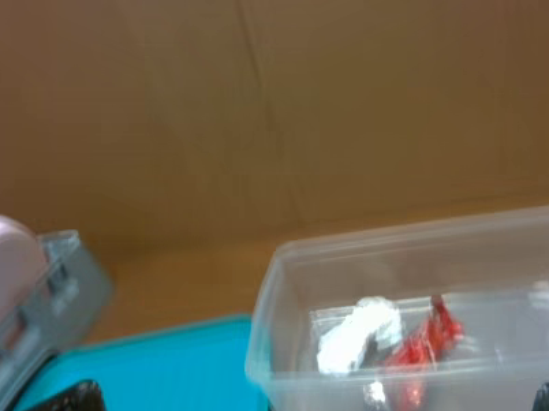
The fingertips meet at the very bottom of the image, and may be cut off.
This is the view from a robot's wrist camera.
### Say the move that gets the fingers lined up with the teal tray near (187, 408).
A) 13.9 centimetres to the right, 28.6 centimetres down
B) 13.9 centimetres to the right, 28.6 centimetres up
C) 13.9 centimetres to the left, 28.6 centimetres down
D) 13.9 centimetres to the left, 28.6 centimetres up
C

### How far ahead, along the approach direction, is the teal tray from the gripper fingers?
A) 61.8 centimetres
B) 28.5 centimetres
B

